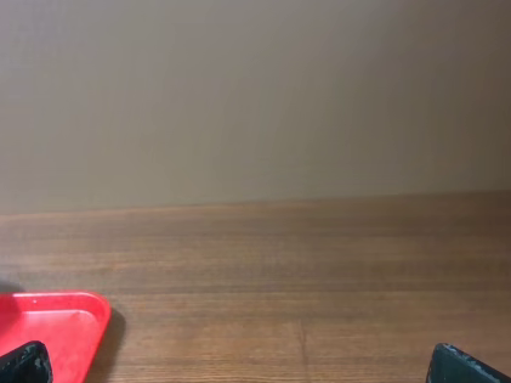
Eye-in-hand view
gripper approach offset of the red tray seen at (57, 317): 24.1 cm
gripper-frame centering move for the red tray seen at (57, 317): 18.3 cm to the left, then 18.2 cm down
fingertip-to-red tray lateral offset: 18.3 cm to the left
